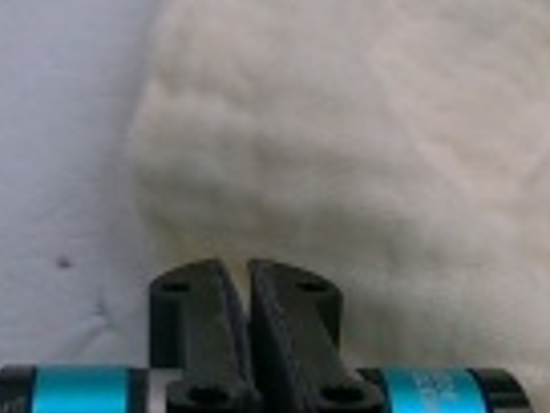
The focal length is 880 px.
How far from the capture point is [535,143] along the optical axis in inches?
5.32

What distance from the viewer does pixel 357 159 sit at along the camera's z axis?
11.3 cm

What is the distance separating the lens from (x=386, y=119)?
0.391 feet

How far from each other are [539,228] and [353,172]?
0.091 ft

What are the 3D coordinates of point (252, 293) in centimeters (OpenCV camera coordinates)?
(-0.3, 1.0, 9.7)

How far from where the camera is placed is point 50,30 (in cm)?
13.7

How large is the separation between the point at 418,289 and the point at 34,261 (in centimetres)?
5.1

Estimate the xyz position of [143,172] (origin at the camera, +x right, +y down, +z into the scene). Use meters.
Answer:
(-0.017, -0.004, 0.115)

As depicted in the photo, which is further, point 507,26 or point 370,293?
point 507,26

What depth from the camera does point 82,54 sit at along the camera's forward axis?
136 millimetres

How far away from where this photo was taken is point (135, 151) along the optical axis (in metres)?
0.119

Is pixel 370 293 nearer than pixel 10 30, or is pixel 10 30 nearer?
pixel 370 293

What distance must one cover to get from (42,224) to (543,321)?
0.215 ft

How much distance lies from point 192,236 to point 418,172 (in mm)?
29

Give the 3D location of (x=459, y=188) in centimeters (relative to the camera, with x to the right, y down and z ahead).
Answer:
(2.3, -0.2, 11.7)

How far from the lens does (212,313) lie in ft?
0.294

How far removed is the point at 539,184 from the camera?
0.422ft

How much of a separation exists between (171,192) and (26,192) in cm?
2.5

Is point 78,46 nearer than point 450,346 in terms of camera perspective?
No

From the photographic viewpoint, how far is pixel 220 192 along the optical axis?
0.110 meters

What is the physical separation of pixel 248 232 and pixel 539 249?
3.8 cm
